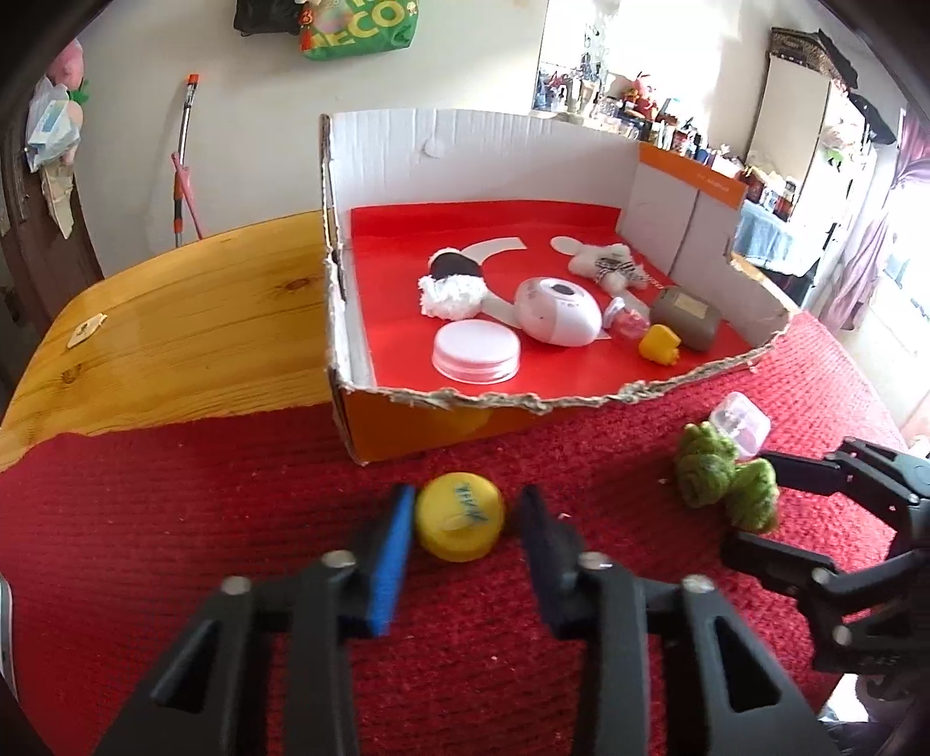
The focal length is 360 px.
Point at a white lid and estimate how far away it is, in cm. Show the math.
Position in the image: (475, 350)
Opposite edges: (433, 348), (520, 355)
Apparent size = √((520 − 433)² + (355 − 348)²) = 87 px
Real size ≈ 3.9 cm
Depth = focal length × real size / apparent size = 360 × 3.9 / 87 = 16.1 cm
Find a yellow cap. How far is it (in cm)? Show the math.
Position in the image: (461, 525)
Opposite edges: (415, 517), (505, 517)
Apparent size = 505 − 415 = 90 px
Real size ≈ 2.9 cm
Depth = focal length × real size / apparent size = 360 × 2.9 / 90 = 11.6 cm
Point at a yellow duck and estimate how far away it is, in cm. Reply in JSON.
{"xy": [660, 345], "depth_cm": 17.4}
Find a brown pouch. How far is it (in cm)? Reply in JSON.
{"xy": [686, 317], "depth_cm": 18.8}
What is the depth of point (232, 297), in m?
0.214
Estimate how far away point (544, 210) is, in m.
0.283
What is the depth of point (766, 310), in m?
0.183
